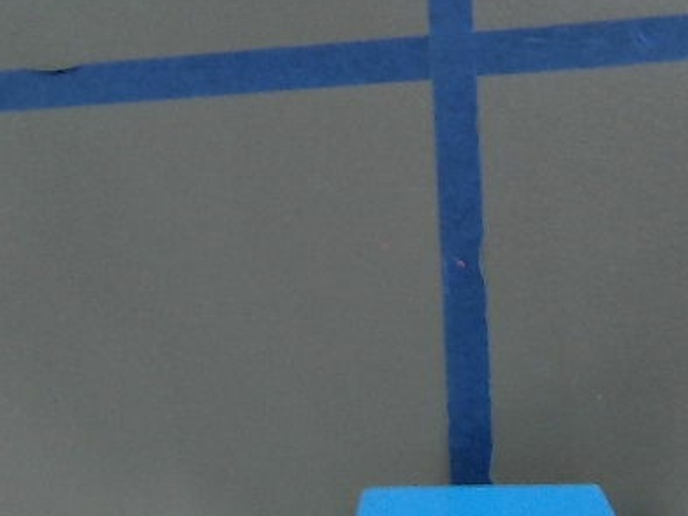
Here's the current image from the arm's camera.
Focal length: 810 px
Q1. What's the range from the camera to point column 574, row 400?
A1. 7.0 inches

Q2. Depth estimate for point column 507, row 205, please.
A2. 7.1 inches

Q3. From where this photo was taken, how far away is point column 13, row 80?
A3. 8.1 inches

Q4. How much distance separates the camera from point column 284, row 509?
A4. 7.6 inches

